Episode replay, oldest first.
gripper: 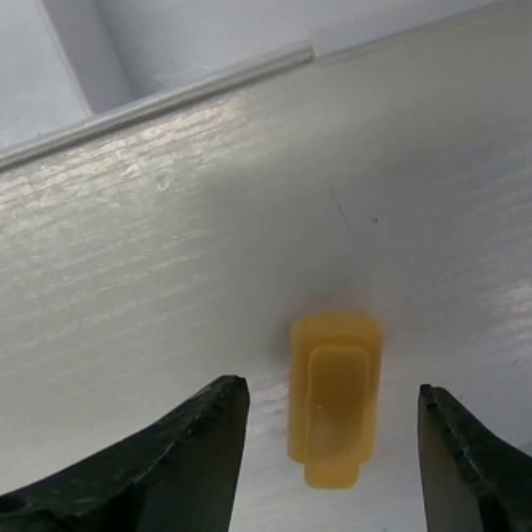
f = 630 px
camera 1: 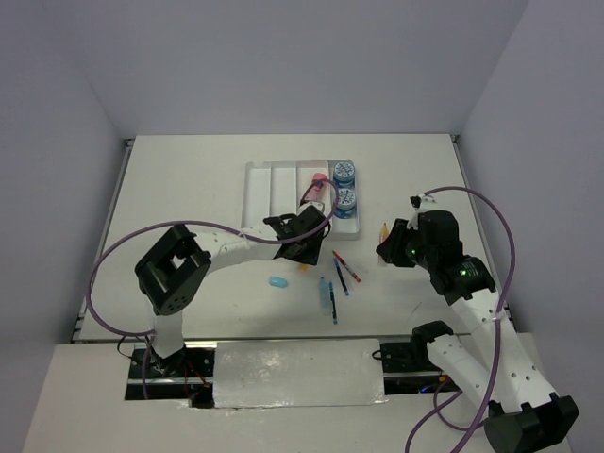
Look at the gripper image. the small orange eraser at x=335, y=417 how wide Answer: 23 mm
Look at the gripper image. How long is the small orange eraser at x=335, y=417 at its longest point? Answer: 47 mm
